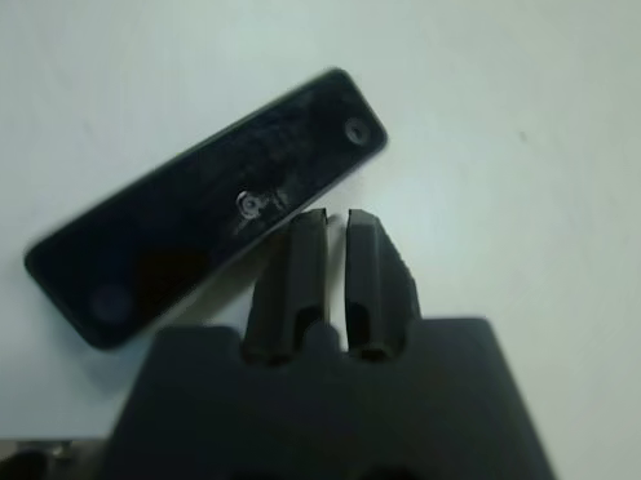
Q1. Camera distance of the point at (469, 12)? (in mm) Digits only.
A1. 147

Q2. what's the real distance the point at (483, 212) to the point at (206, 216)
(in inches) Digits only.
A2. 3.9

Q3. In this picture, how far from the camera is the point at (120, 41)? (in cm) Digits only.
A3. 10.2

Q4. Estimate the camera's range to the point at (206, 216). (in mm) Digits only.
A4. 95

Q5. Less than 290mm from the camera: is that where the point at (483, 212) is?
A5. yep

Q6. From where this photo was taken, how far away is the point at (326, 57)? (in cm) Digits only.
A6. 12.2

